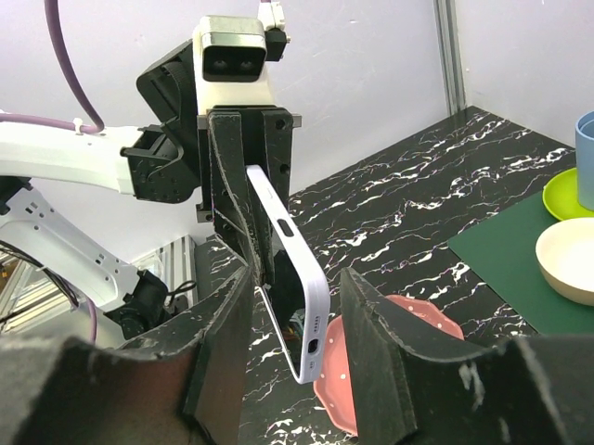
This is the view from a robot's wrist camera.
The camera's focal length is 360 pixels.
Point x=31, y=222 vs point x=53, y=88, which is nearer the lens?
point x=31, y=222
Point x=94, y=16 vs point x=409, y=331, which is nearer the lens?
point x=409, y=331
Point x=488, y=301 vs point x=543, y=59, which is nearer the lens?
point x=488, y=301
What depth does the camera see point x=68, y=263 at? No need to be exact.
approx. 470 mm
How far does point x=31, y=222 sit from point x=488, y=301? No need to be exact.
approx. 589 mm
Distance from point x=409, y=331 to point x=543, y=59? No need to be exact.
approx. 724 mm
